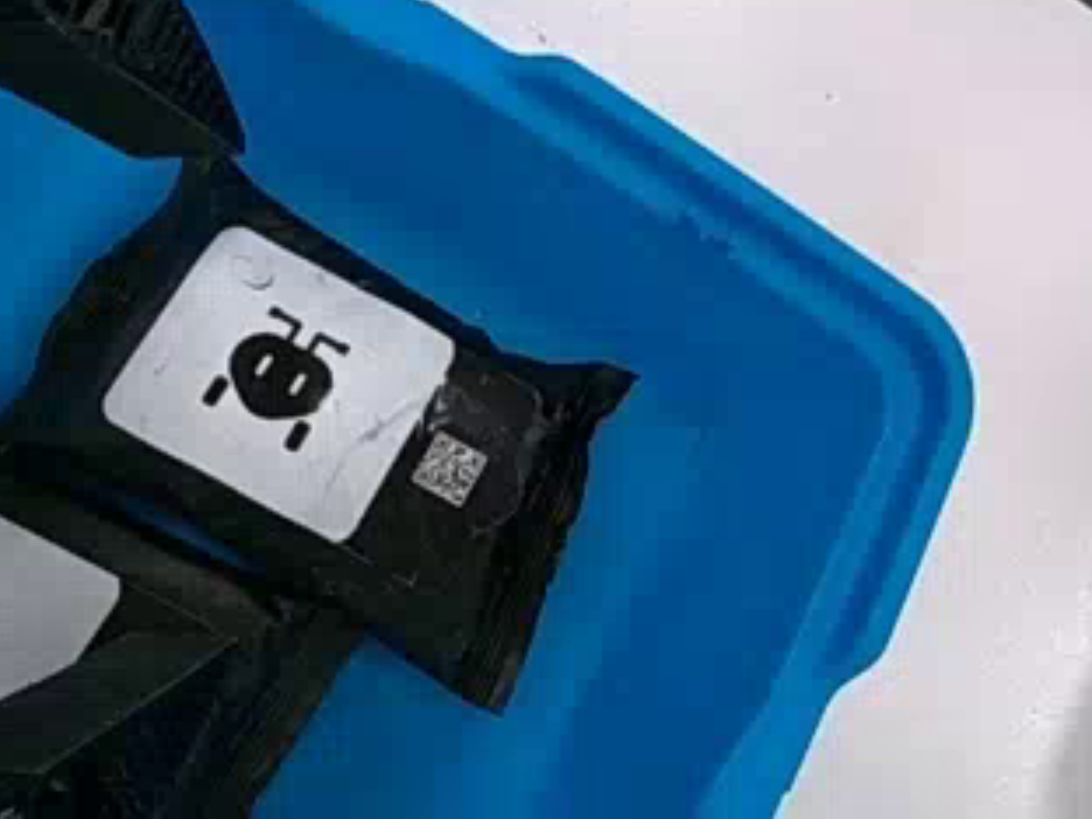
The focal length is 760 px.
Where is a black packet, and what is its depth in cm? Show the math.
Position in the image: (260, 390)
Edges: (78, 291), (564, 541)
Size in the image = √((564 - 78)² + (541 - 291)²) = 547 px
Actual size ≈ 13.6 cm
Depth = focal length · actual size / size in the image = 760 · 13.6 / 547 = 18.9 cm
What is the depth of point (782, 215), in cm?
16.1
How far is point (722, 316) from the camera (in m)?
0.185
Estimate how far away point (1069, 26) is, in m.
0.281
